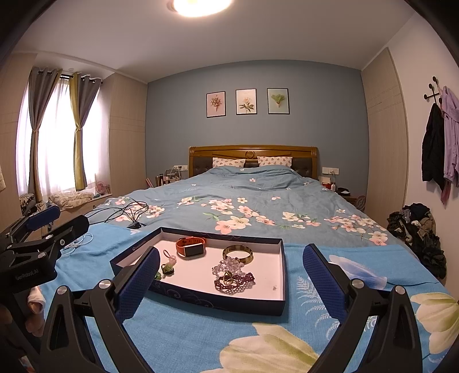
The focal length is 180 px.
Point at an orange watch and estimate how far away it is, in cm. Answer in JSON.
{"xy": [191, 247], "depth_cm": 34.5}
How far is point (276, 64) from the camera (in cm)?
195.4
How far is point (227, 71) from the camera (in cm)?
215.2
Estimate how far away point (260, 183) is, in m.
1.73
